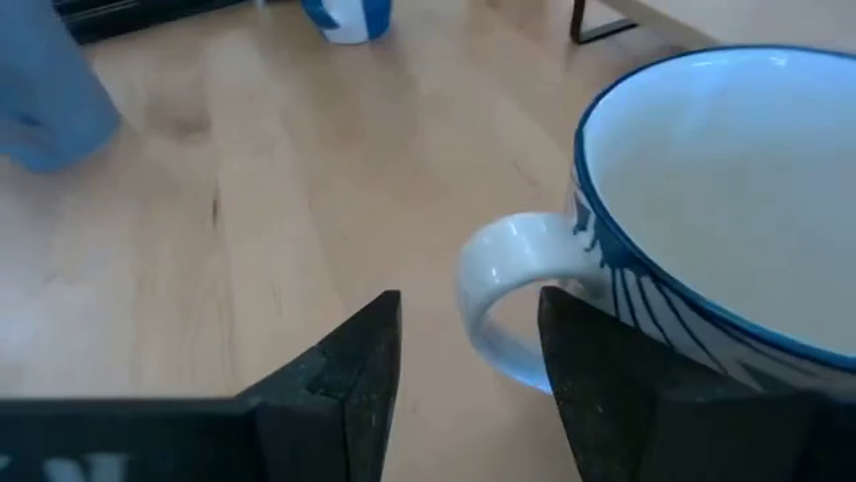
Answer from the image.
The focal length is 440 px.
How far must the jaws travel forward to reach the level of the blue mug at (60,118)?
6.9 in.

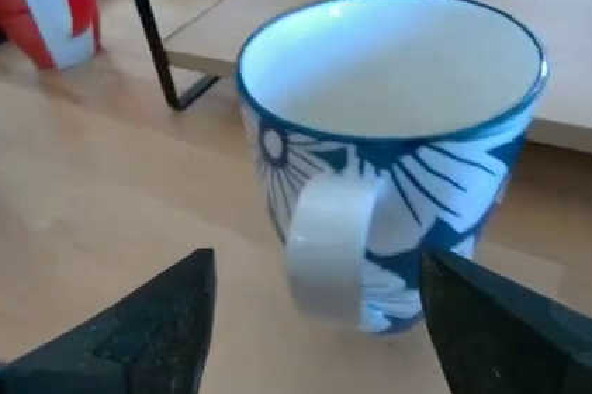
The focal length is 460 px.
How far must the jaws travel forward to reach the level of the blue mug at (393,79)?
2.4 in.

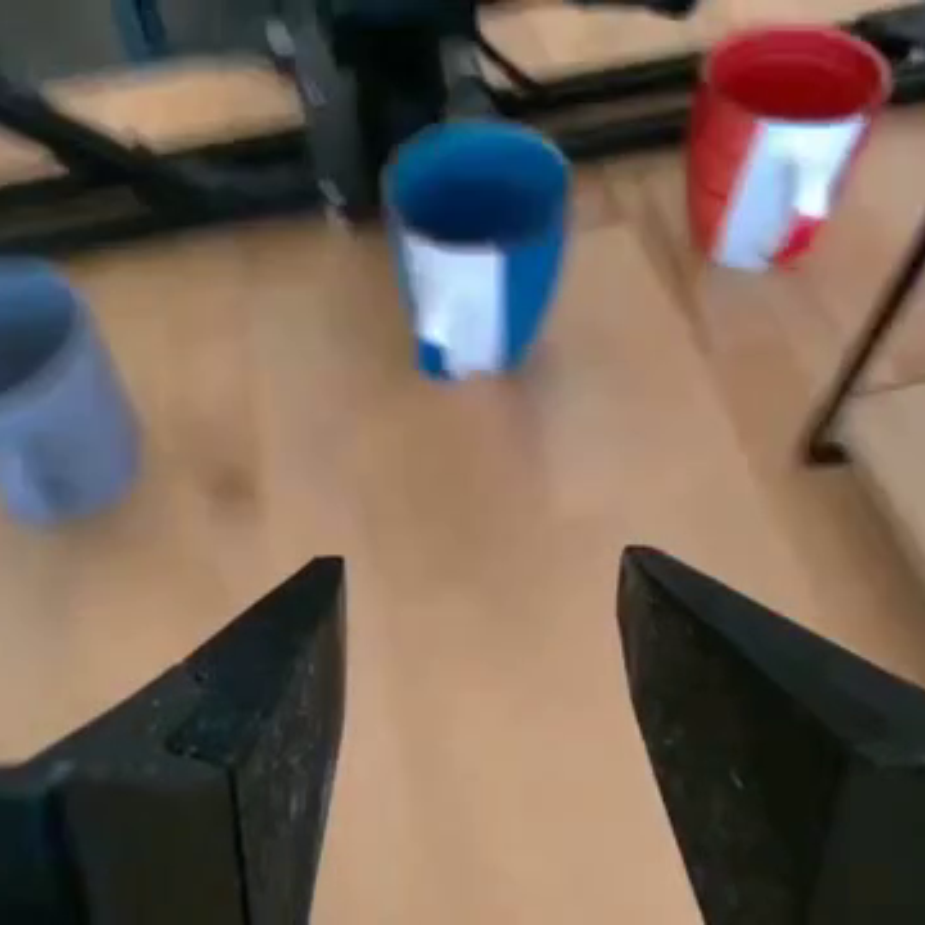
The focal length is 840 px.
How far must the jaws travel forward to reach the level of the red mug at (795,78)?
15.1 in.

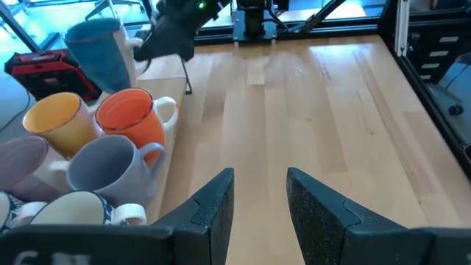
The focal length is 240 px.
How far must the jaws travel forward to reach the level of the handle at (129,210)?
4.8 in.

